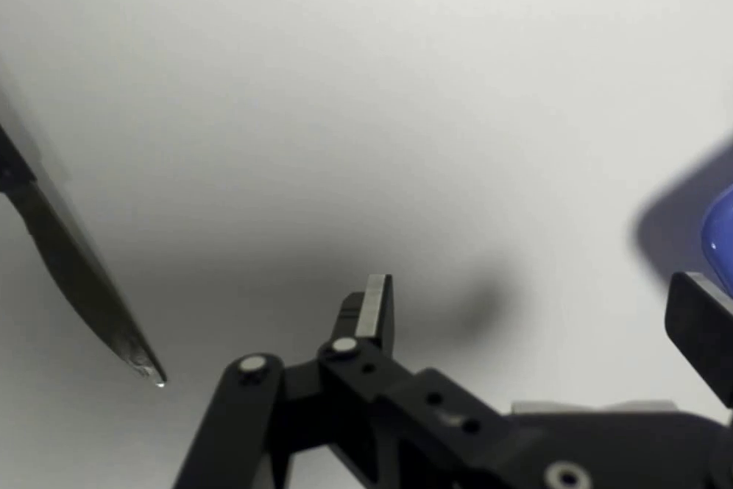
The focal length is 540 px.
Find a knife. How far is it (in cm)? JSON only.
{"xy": [79, 275], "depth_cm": 23.6}
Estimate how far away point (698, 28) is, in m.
0.239
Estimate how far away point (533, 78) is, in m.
0.236
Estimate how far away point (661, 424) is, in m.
0.087
